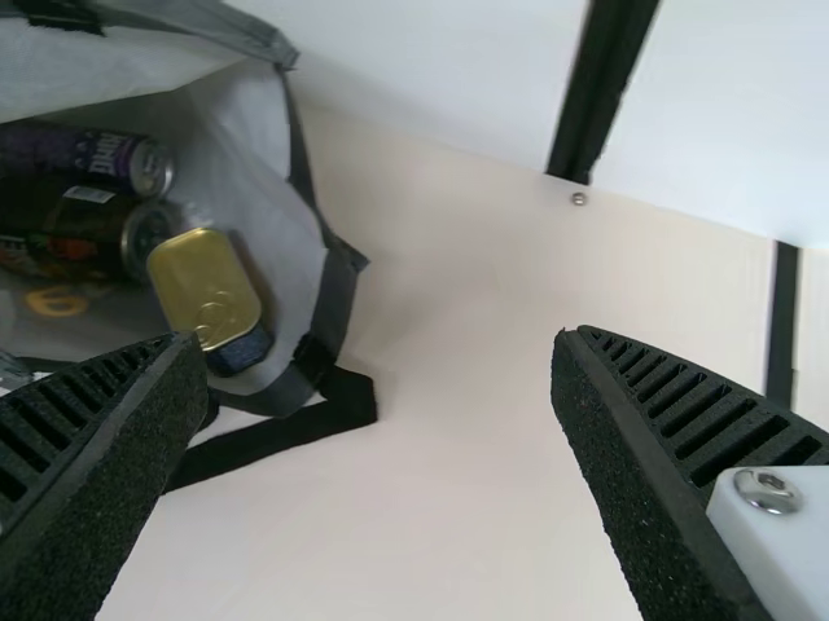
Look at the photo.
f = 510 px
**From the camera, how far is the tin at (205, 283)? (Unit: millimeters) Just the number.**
343

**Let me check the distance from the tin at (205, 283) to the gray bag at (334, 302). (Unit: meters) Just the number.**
0.093

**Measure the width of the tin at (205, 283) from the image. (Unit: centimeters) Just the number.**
5.8

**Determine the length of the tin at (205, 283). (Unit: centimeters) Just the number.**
10.8

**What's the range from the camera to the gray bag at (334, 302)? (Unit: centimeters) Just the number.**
32.6

